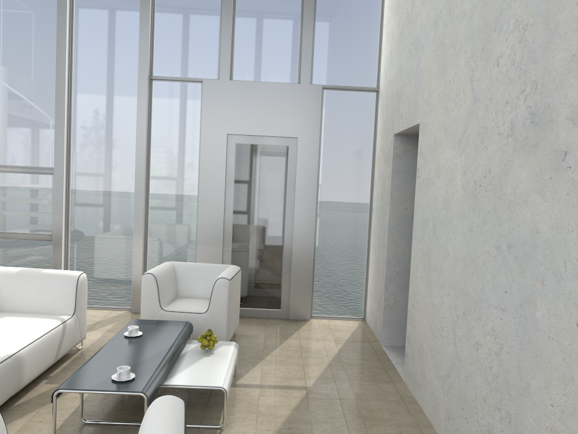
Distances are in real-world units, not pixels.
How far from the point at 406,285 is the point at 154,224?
2.93 m

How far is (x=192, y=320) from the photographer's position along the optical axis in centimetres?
453

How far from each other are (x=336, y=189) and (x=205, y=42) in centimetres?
226

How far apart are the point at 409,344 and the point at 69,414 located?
2.52 meters

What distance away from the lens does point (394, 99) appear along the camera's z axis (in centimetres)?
494

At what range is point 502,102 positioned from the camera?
252 centimetres

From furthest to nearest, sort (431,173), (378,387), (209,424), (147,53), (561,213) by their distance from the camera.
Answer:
(147,53) → (378,387) → (431,173) → (209,424) → (561,213)

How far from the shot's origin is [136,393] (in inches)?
108

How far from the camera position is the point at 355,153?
19.1ft

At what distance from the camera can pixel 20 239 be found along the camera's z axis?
582 cm

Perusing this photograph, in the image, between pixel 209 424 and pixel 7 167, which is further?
pixel 7 167

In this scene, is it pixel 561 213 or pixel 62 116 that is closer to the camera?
pixel 561 213

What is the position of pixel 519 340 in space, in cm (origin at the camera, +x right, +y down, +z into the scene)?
(103, 55, 223)

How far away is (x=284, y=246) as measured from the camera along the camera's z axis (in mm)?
5791

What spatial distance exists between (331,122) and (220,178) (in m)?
1.42

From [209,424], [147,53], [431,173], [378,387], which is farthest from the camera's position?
[147,53]

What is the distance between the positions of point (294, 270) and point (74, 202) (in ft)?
8.77

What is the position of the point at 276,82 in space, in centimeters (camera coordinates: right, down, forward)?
(-14, -155, 576)

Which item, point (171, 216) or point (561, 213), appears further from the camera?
point (171, 216)

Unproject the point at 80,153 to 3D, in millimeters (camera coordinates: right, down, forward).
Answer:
(-2398, -732, 5772)

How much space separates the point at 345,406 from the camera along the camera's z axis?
3.58m

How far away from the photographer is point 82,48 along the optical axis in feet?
18.7

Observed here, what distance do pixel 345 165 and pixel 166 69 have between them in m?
2.32
